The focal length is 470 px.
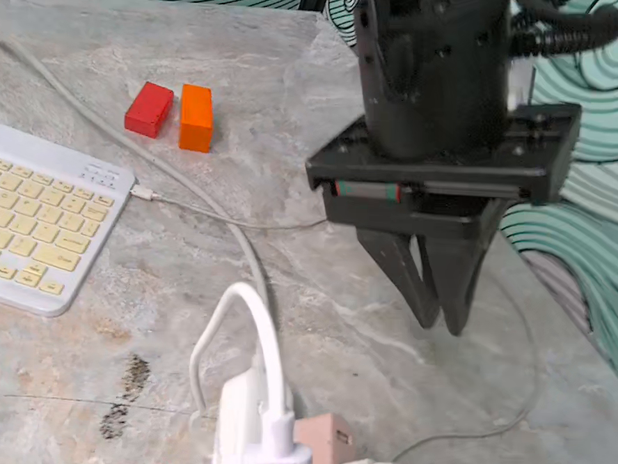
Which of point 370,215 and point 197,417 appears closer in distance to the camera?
point 370,215

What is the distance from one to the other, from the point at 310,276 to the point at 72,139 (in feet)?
0.799

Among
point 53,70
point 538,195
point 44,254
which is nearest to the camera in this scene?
point 538,195

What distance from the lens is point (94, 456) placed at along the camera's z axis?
10.02 inches

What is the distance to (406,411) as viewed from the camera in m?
0.346

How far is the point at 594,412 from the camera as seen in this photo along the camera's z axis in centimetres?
41.0

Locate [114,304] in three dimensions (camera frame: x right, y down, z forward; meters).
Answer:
(-0.139, 0.049, 0.321)

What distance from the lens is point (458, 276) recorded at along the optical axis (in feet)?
0.731

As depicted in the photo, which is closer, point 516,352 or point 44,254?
point 44,254

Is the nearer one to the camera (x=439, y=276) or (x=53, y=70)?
(x=439, y=276)

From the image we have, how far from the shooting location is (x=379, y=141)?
0.648ft

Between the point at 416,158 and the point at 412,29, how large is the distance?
43 mm

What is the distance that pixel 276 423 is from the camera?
77 millimetres

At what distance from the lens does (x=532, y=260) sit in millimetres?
557

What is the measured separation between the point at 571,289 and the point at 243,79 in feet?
1.387

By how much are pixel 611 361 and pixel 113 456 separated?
491mm

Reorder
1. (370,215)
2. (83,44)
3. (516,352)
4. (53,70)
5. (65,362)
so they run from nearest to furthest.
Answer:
(370,215) → (65,362) → (516,352) → (53,70) → (83,44)

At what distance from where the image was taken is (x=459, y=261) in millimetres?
216

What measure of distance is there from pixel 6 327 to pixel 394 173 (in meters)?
0.260

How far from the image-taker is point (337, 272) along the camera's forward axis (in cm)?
41.4

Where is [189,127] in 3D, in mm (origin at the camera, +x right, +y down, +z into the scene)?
(-113, -89, 444)

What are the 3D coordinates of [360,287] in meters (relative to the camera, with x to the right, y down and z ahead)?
(0.044, 0.047, 0.412)

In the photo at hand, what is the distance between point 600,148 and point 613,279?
0.401 ft
